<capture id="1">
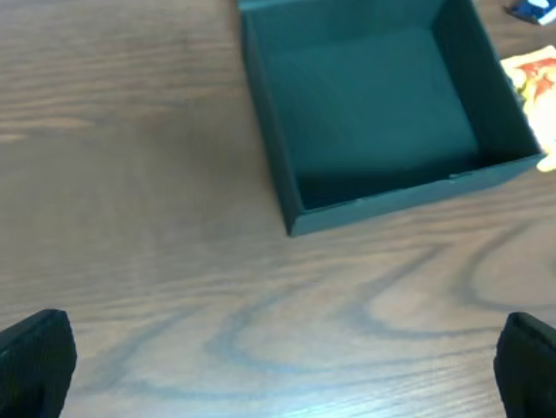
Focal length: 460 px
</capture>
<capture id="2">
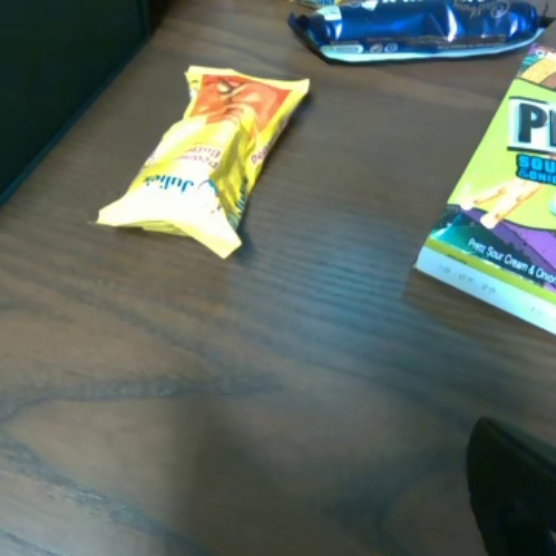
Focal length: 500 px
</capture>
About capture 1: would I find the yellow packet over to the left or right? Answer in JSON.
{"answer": "right"}
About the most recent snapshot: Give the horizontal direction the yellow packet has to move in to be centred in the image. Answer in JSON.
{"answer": "right"}
